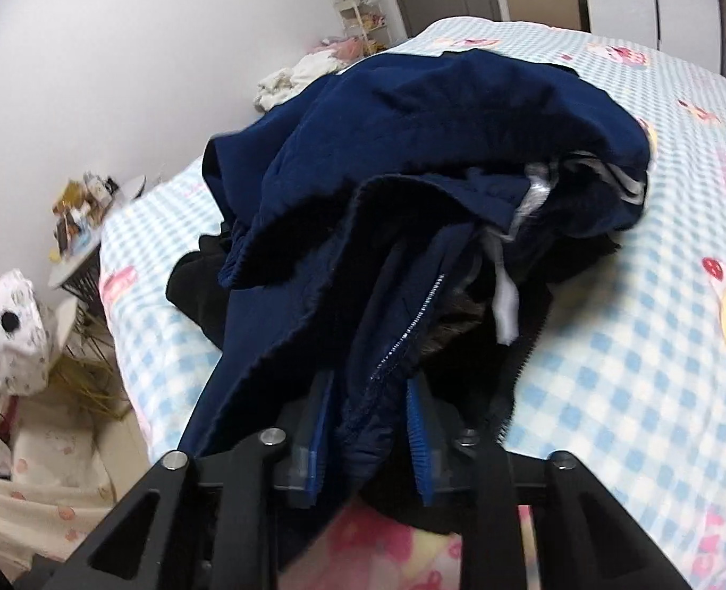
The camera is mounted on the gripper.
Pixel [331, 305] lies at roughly 0.107 m from the camera.
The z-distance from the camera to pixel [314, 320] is 0.105 m.
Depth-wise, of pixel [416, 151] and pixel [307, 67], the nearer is pixel [416, 151].
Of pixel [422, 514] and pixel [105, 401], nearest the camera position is pixel [422, 514].
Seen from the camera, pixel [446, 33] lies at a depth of 0.844 m.
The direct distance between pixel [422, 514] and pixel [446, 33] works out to 1.280 m.
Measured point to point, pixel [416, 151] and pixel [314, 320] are 0.073 m apart.
